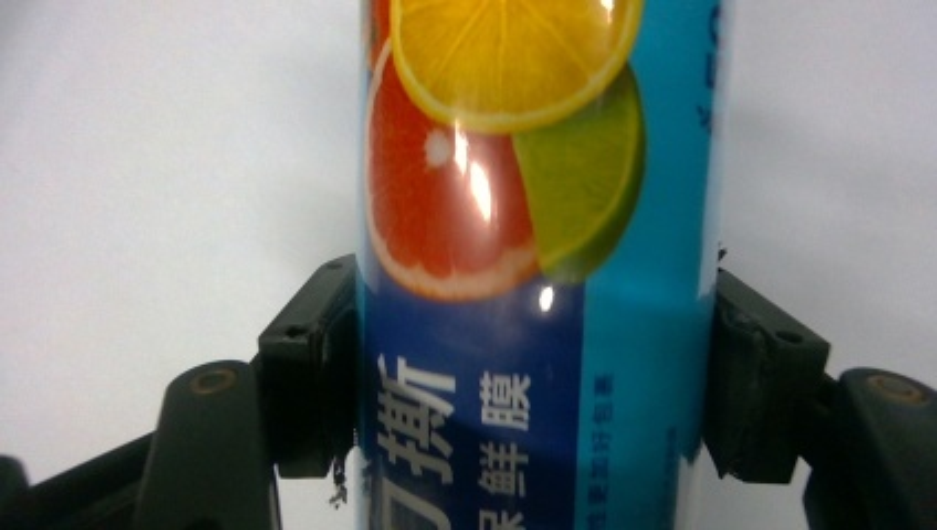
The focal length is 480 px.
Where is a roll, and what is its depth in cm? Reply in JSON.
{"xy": [542, 221], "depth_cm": 6.5}
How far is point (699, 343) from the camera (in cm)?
7.4
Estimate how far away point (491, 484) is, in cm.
7.0
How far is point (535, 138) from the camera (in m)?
0.064
